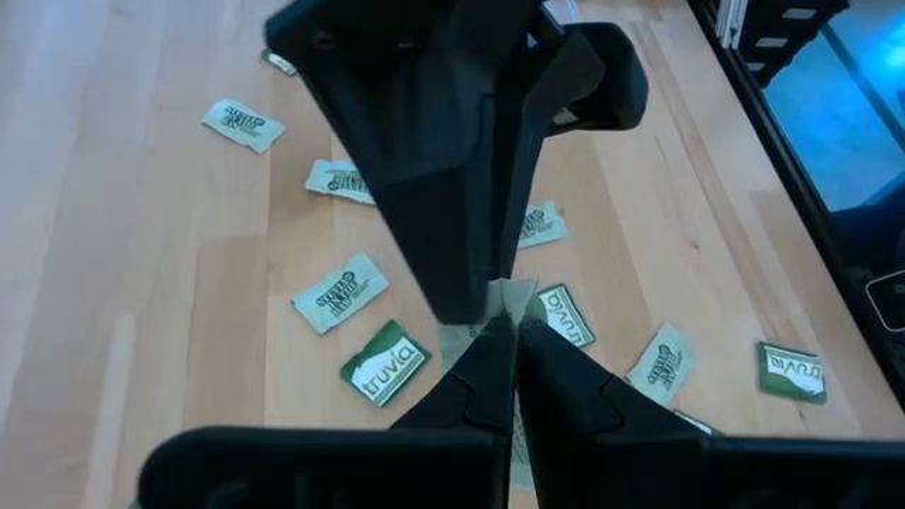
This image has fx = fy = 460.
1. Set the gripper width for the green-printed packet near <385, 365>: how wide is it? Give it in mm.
48
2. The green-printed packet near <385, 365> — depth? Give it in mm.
304
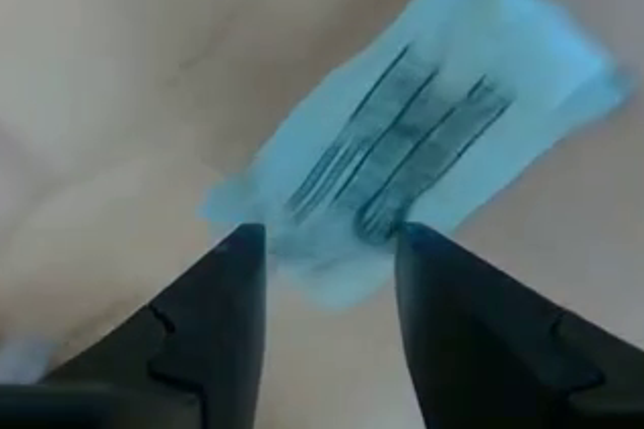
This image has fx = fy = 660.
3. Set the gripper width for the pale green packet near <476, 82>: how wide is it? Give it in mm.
31
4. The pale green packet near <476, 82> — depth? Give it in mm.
95
